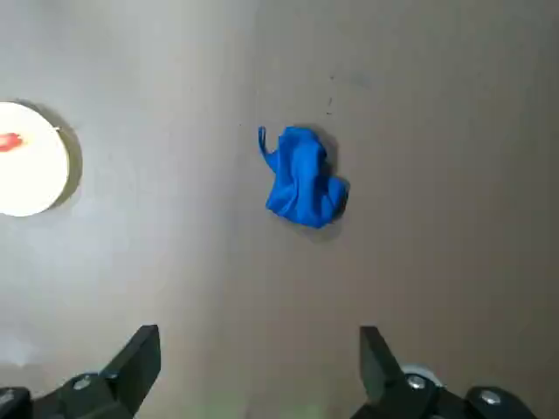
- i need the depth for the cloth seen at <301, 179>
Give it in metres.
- Looks like 0.520 m.
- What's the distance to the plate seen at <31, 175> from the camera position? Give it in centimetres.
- Close to 55.2 cm.
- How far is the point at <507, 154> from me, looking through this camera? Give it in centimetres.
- Approximately 54.1 cm.
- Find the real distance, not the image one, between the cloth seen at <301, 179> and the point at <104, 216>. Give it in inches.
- They're about 13.5 in apart.
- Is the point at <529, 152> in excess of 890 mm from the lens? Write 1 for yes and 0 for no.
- 0
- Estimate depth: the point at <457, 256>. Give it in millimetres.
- About 571 mm from the camera.
